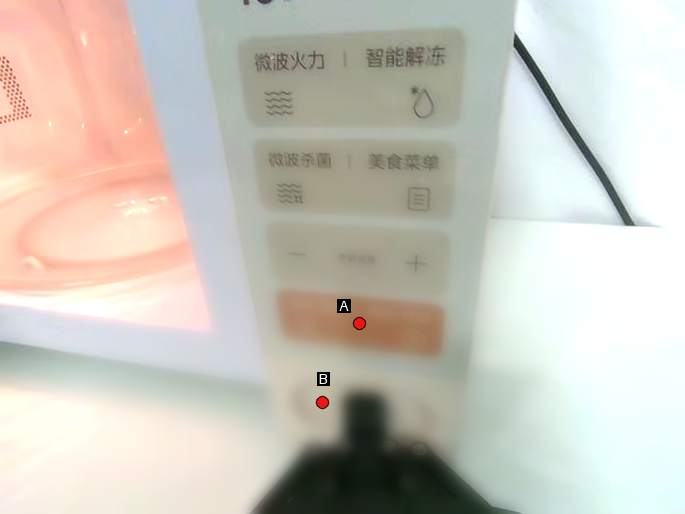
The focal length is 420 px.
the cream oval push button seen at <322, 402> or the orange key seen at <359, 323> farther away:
cream oval push button
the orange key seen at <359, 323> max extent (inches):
2.3
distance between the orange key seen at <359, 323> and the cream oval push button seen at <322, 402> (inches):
1.8
